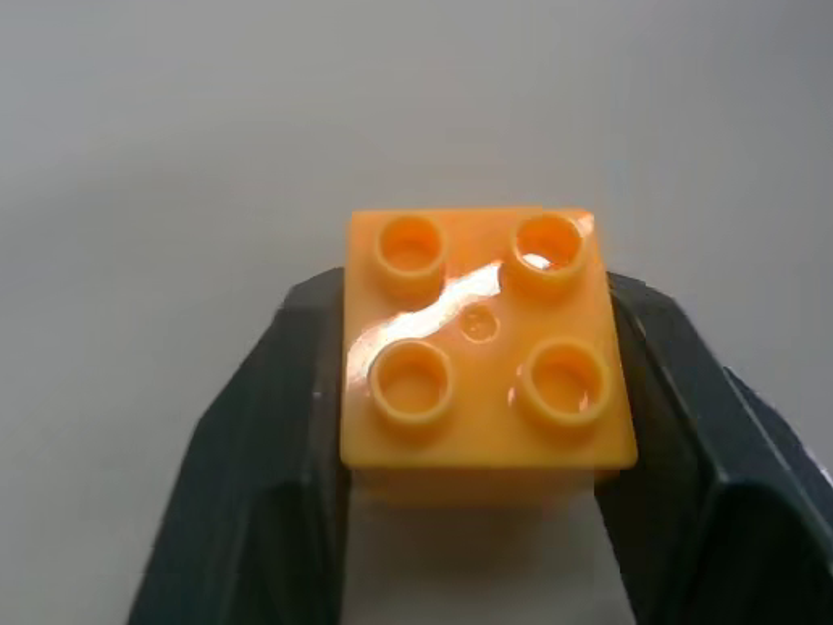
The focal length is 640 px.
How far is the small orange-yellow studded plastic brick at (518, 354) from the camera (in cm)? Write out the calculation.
True span ≈ 3.2 cm
Endpoints: (345, 360), (619, 352)
Apparent span = √((619 − 345)² + (360 − 352)²) = 274 px
Distance = focal length × true span / apparent span = 640 × 3.2 / 274 = 7.5 cm
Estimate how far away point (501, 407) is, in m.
0.071
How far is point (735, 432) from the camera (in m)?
0.060
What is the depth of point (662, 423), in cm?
6.5
